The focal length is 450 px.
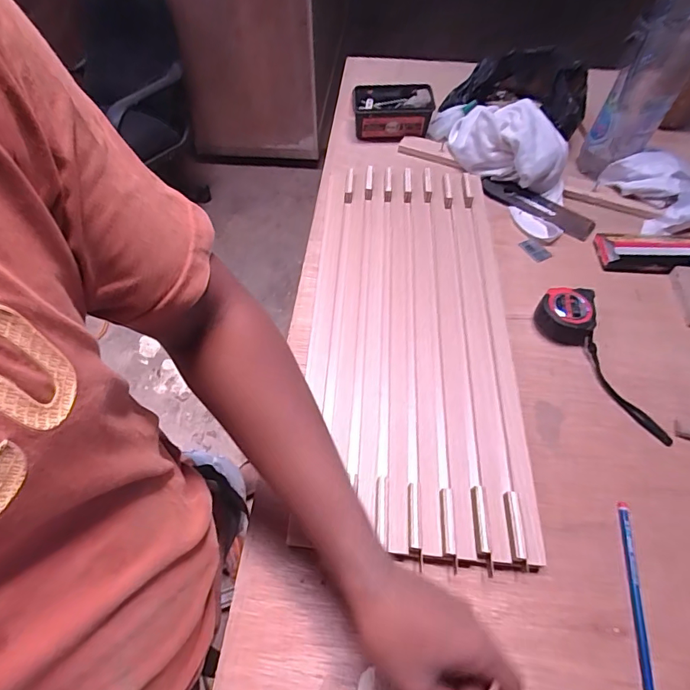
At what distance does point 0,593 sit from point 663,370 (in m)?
0.67

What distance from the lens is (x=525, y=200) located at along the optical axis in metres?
0.74

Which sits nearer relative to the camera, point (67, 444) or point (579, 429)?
point (67, 444)

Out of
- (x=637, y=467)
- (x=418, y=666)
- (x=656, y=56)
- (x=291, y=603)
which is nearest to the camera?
(x=418, y=666)

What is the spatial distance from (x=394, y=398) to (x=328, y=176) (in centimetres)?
42.8

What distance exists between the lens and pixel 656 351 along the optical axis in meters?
0.60

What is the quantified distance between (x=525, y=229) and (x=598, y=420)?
1.019ft

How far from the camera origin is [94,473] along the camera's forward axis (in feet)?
0.74

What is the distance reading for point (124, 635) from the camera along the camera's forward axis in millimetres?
267

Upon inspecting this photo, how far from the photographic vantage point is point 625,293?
0.65m

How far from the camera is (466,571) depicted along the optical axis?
1.515ft

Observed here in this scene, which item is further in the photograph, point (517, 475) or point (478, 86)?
point (478, 86)

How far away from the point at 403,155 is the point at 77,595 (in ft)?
2.60

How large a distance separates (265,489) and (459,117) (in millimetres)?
720

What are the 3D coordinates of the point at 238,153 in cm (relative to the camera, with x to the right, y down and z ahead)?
(-51.6, -92.8, 210.9)

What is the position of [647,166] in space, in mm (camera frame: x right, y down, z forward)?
(473, -283, 732)

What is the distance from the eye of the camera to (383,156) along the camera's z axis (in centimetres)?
80.1

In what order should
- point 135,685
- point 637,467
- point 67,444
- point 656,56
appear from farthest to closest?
point 656,56, point 637,467, point 135,685, point 67,444

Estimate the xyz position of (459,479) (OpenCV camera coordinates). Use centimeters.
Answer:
(11.6, 13.7, 48.2)

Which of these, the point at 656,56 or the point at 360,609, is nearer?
the point at 360,609

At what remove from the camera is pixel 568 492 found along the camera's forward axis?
510 mm

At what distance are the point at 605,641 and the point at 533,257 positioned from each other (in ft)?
1.55

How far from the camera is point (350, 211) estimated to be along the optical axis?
2.371ft
